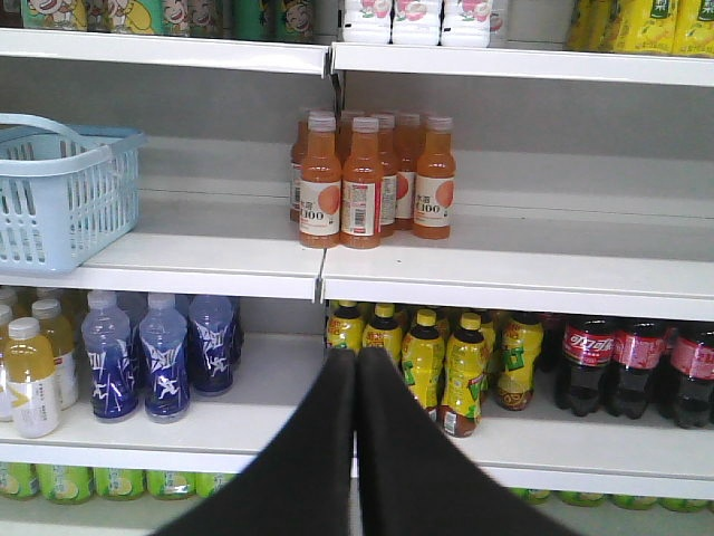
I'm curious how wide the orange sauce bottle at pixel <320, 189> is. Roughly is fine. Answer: It measures about 6 centimetres.
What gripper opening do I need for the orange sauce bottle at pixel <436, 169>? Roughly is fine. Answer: 6 centimetres wide.
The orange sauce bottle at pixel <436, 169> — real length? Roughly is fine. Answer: Probably 19 centimetres.
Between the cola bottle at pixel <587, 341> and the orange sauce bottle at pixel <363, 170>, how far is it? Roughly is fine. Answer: That's roughly 47 centimetres.
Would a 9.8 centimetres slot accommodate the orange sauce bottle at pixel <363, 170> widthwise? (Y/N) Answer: Y
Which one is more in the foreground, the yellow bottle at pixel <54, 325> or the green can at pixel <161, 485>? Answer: The yellow bottle, I think.
